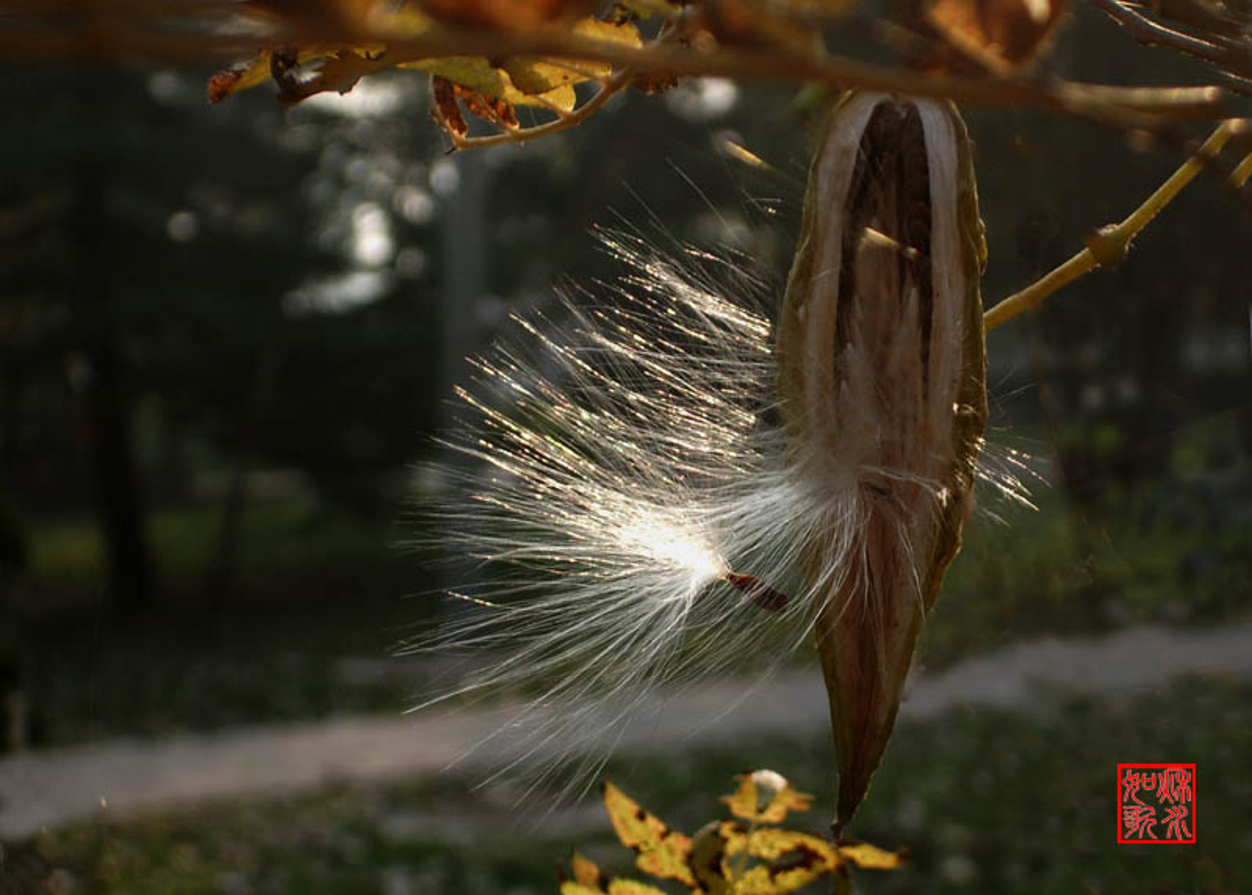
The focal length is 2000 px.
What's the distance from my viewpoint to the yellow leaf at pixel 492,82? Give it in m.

Approximately 0.263 m

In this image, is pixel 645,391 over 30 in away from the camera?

Nope

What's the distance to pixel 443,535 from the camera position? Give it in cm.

Approximately 28.6 cm

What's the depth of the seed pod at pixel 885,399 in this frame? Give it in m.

Approximately 0.243 m

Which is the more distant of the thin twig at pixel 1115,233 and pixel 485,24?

The thin twig at pixel 1115,233

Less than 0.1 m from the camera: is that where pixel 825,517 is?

Nope

